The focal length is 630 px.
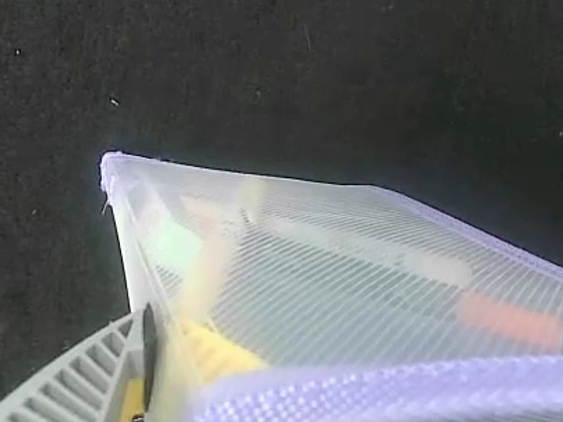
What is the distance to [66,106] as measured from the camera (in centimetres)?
27.1

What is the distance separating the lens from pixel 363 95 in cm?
30.2

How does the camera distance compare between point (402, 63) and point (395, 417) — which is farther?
point (402, 63)

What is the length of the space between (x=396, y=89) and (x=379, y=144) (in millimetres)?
27

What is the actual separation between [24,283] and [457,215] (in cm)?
20.4

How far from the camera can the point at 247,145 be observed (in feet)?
0.952

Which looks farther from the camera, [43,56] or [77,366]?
[43,56]

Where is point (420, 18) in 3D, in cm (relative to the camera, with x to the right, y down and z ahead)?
(6.4, -9.0, 30.8)

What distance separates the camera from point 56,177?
0.271 meters

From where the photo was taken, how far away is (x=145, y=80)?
0.279m

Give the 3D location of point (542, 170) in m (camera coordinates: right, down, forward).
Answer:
(0.127, -0.020, 0.324)

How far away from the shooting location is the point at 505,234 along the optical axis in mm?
320

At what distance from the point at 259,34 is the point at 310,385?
0.719 ft

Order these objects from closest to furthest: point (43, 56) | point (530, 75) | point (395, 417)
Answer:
1. point (395, 417)
2. point (43, 56)
3. point (530, 75)

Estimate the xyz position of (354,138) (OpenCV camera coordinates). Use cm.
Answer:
(3.4, -3.4, 30.2)

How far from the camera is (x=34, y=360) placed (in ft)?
0.887

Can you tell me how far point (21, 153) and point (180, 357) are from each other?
18.6 cm

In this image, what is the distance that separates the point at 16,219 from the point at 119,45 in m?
0.089

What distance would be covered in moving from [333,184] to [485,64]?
0.307 ft

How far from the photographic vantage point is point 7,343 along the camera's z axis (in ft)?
0.878

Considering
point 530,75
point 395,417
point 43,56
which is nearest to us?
point 395,417

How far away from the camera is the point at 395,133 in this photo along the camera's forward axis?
306mm
